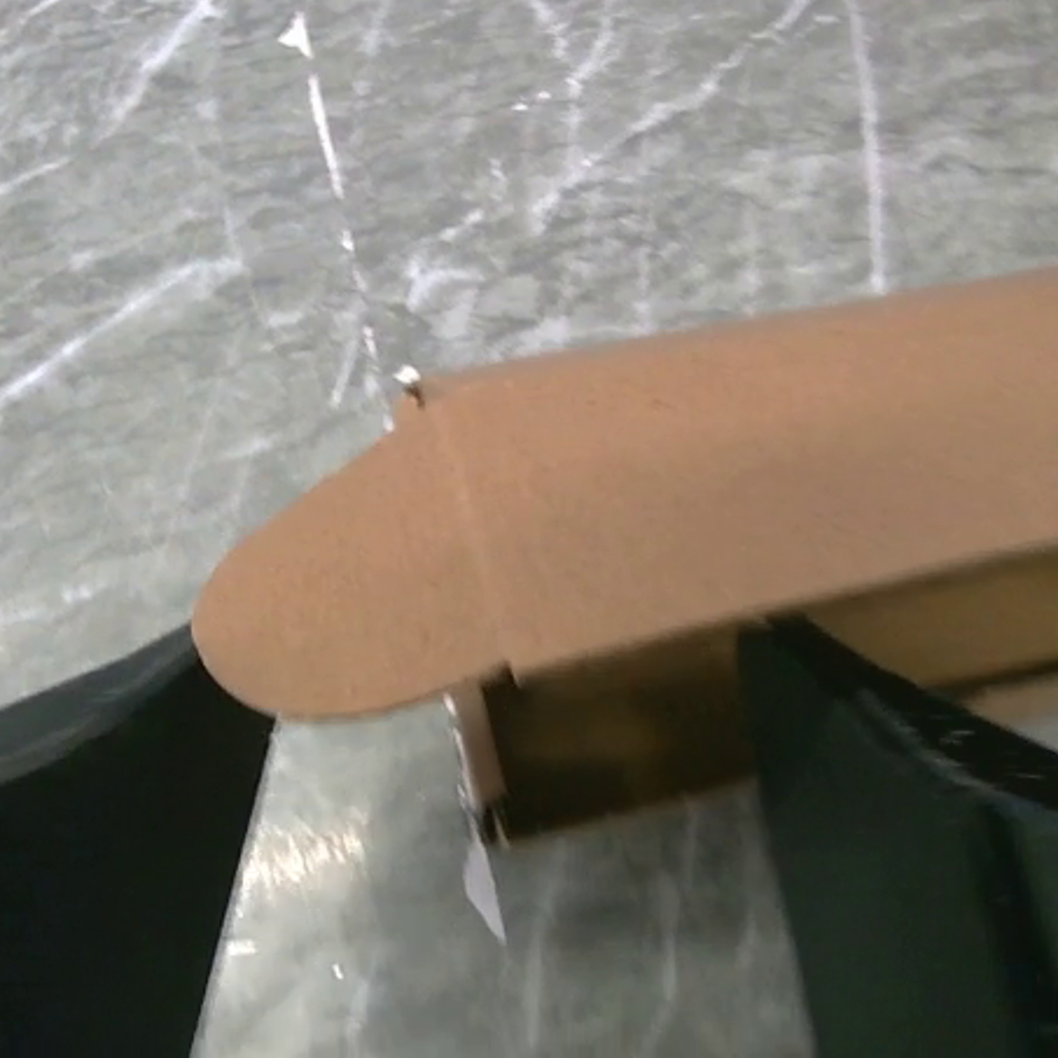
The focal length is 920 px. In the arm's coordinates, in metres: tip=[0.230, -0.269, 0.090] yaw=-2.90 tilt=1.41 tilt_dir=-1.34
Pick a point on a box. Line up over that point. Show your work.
Box: at (1010, 484)
Spot straight below the gripper: (511, 611)
Offset right in the image ~ 0.060 m
Offset up in the image ~ 0.000 m
Image right, in the arm's axes = (cos(yaw), sin(yaw)) = (cos(-2.90), sin(-2.90)) = (-0.971, -0.239)
Image up, in the arm's axes = (-sin(yaw), cos(yaw)) = (0.239, -0.971)
Move = offset right * image right + offset up * image up = 0.060 * (-0.971, -0.239) + 0.000 * (0.239, -0.971) = (-0.058, -0.014) m
Goal = tip + move = (0.230, -0.269) + (-0.058, -0.014) = (0.172, -0.283) m
Length of the move = sqrt((-0.058)**2 + (-0.014)**2) = 0.060 m
Lined up before the move (within 0.02 m)? 0.060 >= 0.02, so no
